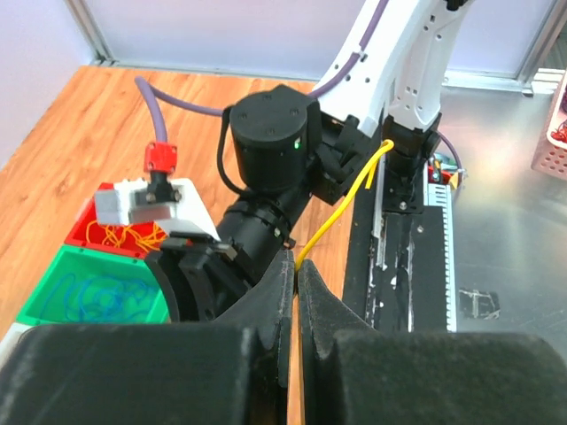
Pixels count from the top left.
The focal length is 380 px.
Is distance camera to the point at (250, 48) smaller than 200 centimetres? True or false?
True
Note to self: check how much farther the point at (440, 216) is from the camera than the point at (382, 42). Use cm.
31 centimetres
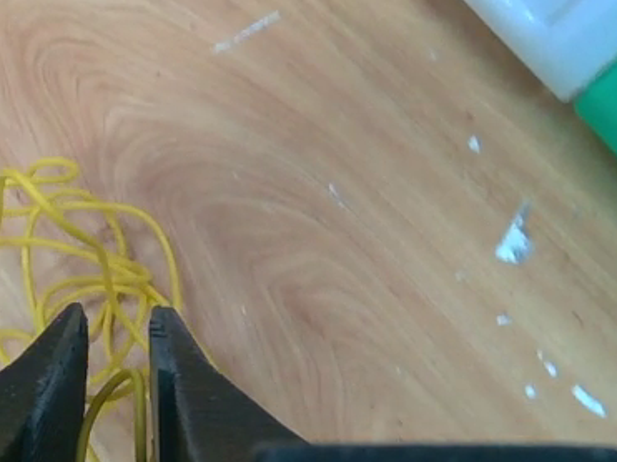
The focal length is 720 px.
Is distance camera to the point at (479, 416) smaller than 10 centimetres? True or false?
False
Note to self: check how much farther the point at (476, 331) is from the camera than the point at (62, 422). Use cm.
10 centimetres
